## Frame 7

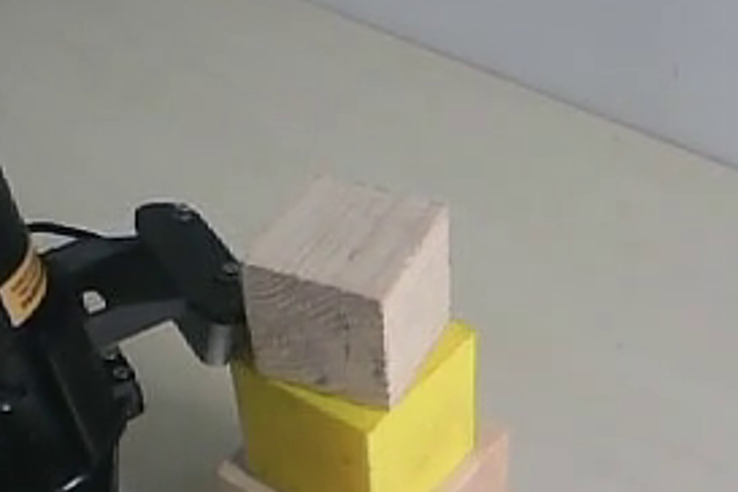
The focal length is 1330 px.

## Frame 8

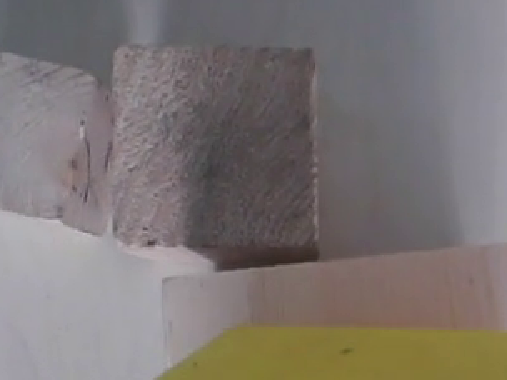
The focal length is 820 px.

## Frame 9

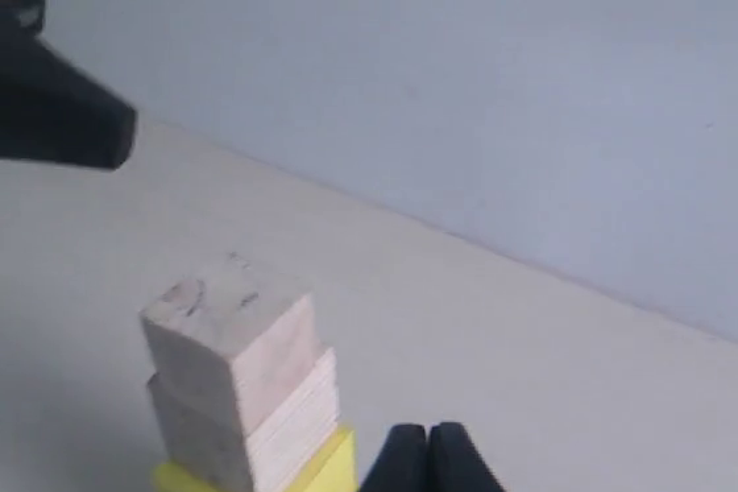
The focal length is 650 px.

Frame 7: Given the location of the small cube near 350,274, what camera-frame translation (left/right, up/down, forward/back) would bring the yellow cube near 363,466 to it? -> 0.2 cm to the left, 6.0 cm up, 3.6 cm back.
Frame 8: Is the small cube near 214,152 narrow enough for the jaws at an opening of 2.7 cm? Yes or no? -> No.
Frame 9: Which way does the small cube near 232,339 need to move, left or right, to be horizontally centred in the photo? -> Right.
